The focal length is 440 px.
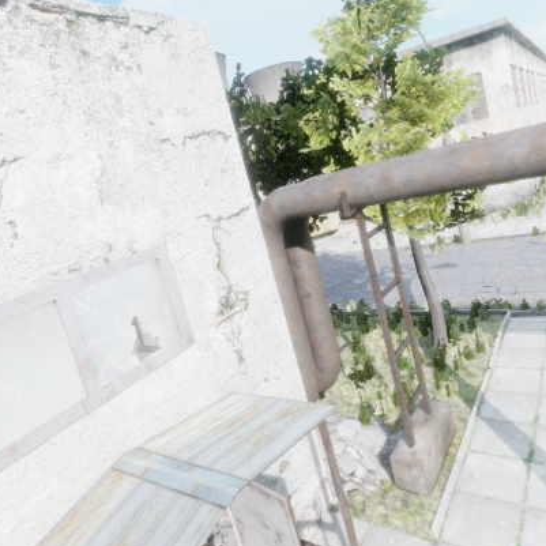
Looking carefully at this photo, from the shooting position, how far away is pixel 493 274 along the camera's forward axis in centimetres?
1601

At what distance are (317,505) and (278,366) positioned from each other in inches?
98.9

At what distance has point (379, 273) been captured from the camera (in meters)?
19.9

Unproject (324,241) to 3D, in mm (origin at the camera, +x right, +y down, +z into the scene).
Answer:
(3614, -2287, 30256)

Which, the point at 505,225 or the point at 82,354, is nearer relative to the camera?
the point at 82,354

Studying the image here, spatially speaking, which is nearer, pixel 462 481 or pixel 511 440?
pixel 462 481

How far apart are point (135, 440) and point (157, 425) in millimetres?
295

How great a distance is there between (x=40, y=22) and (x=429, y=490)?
8.37 meters

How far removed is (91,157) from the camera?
455 cm

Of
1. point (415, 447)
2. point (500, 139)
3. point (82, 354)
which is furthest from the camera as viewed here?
point (415, 447)

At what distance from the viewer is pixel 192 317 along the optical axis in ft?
18.2

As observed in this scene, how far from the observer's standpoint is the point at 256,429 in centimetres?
476

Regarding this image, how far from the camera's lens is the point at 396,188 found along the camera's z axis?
599cm

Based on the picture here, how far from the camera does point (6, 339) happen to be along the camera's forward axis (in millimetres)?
13652

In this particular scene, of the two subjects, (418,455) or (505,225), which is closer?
(418,455)

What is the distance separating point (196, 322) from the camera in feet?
18.4

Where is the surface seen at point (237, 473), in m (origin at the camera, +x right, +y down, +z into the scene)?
(-0.31, 1.73, 3.97)

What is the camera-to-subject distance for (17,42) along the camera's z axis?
3.99m

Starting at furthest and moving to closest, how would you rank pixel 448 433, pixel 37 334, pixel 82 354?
pixel 37 334 > pixel 448 433 > pixel 82 354

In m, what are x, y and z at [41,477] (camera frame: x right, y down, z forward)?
(-2.06, 1.80, 4.06)

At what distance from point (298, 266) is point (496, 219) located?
18.6m

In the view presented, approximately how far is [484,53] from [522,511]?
77.7 ft

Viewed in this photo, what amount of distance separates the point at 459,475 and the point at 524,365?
3828 millimetres
